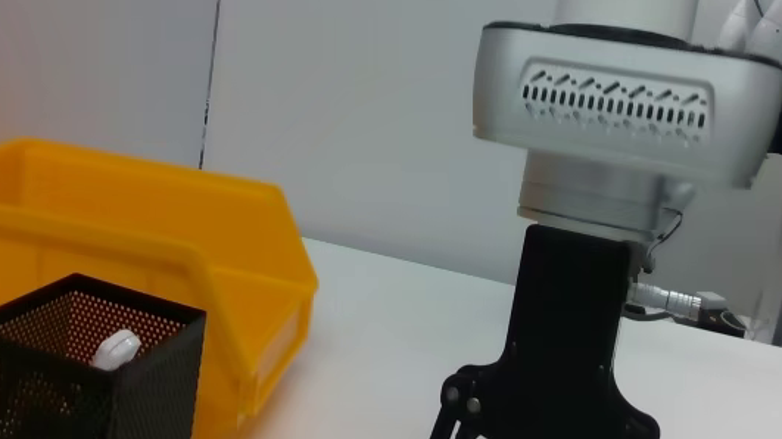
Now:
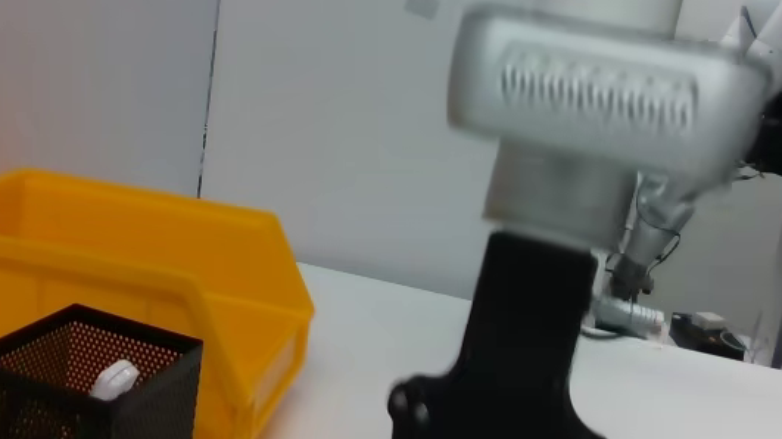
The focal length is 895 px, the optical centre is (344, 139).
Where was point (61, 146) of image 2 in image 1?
[61, 115]
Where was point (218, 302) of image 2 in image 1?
[221, 274]
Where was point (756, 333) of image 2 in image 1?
[756, 313]
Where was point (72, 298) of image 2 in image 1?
[73, 267]
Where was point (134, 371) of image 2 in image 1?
[136, 342]
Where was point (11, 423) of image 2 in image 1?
[9, 393]
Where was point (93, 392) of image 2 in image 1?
[94, 362]
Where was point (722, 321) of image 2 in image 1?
[723, 301]
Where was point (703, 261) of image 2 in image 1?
[704, 241]
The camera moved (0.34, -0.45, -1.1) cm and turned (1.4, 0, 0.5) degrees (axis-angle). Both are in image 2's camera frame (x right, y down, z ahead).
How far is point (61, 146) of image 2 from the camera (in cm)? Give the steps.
In image 1: (61, 115)
Lens distortion: small
Without the rotation = (61, 115) rotated by (-1.4, 0, -0.5) degrees = (61, 139)
Parallax in y = 139 − 146 = -7 px, too small to triangulate
Estimated depth ≈ 66.3 cm
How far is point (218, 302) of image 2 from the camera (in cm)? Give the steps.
In image 1: (221, 274)
Lens distortion: small
Without the rotation = (221, 274) rotated by (-1.4, 0, -0.5) degrees = (222, 298)
Parallax in x = 222 − 218 = 4 px, too small to triangulate
Estimated depth ≈ 59.4 cm
